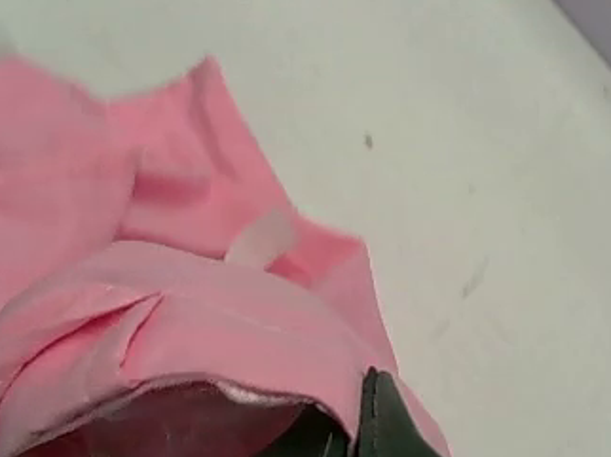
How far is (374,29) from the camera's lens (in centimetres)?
51.8

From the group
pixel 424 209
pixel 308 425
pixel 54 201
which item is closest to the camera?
pixel 308 425

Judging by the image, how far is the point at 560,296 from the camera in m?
0.466

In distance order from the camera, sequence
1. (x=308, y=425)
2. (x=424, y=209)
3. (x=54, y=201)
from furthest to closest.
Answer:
(x=424, y=209), (x=54, y=201), (x=308, y=425)

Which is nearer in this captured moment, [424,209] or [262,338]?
[262,338]

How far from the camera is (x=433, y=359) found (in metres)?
0.424

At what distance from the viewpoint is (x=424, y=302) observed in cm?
43.8

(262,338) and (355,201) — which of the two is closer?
(262,338)

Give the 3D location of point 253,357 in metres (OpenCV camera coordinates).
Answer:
(-0.009, 0.022, 0.127)

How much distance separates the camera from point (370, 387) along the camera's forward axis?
13.1 centimetres

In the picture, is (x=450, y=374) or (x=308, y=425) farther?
(x=450, y=374)

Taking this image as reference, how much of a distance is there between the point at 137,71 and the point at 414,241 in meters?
0.190

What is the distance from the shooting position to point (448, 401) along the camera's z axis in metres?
0.415

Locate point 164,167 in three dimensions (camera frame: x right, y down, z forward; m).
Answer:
(-0.071, -0.030, 0.394)

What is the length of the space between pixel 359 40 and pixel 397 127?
6.8 centimetres

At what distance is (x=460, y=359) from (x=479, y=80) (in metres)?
0.207

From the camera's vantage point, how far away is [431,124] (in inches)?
19.55

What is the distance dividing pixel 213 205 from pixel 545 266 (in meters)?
0.219

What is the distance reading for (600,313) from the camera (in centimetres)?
46.9

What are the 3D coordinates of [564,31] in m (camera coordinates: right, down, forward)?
(0.199, -0.152, 0.569)

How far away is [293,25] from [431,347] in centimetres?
22.8

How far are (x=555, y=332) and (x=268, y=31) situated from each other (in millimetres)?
264

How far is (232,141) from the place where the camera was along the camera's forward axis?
1.417 ft
